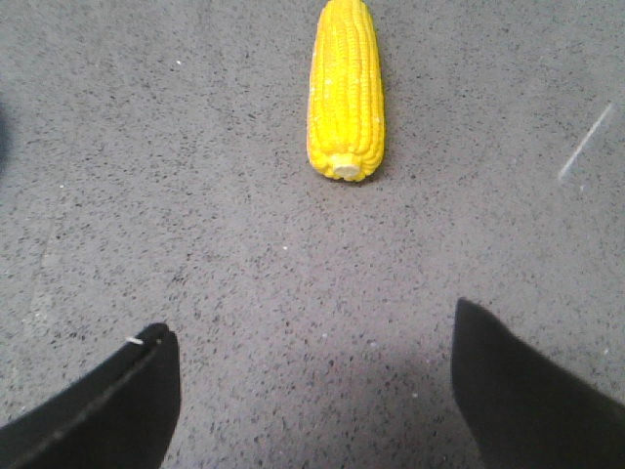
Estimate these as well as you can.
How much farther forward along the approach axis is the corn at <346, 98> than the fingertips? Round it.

I'd say 22 cm.

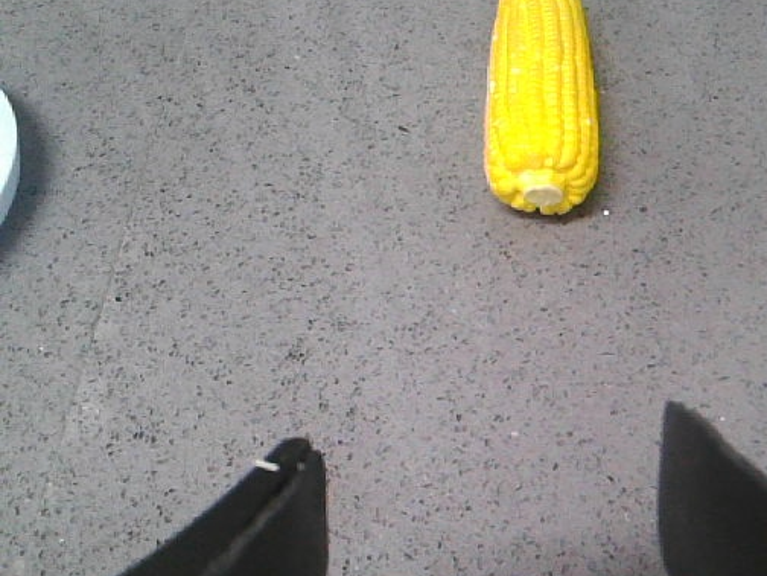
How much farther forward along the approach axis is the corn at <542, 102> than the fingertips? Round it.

I'd say 23 cm.

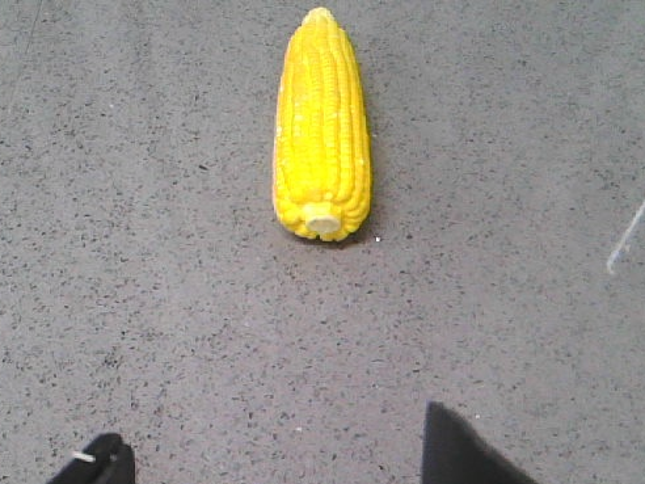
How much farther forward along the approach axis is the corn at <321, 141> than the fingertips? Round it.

I'd say 24 cm.

